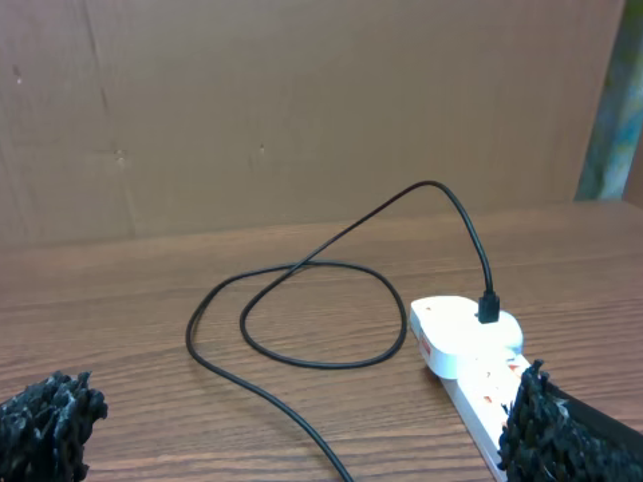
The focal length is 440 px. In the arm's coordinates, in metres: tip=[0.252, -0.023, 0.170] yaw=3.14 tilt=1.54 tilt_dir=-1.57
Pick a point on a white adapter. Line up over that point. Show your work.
White adapter: pixel (469, 348)
Spot straight below the gripper: below the picture
Offset right in the picture ≈ 0.109 m
Offset up in the picture ≈ 0.167 m
Picture right, in the arm's axes = (cos(yaw), sin(yaw)) = (cos(3.14), sin(3.14)) = (-1.000, 0.002)
Picture up, in the arm's axes = (-sin(yaw), cos(yaw)) = (-0.002, -1.000)
Move = offset right × picture right + offset up × picture up = 0.109 × (-1.000, 0.002) + 0.167 × (-0.002, -1.000) = (-0.109, -0.167) m
Goal = tip + move = (0.252, -0.023) + (-0.109, -0.167) = (0.143, -0.190) m
Distance to move = √((-0.109)² + (-0.167)²) = 0.199 m
Lined up to begin with (within 0.02 m)? 0.199 ≥ 0.02, so no
